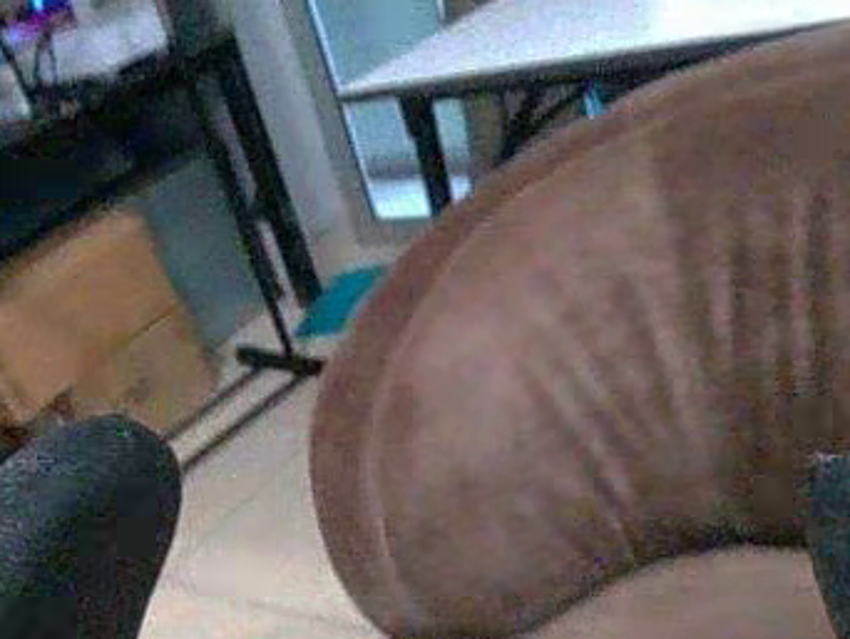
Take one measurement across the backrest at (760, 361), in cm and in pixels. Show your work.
Actual span ~ 38.0 cm
Endpoints: (739, 56), (773, 542)
Span in pixels = sqrt((773 - 739)**2 + (542 - 56)**2) = 487 px
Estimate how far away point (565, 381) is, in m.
0.773
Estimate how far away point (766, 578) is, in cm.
78.0
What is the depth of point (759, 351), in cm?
74.9
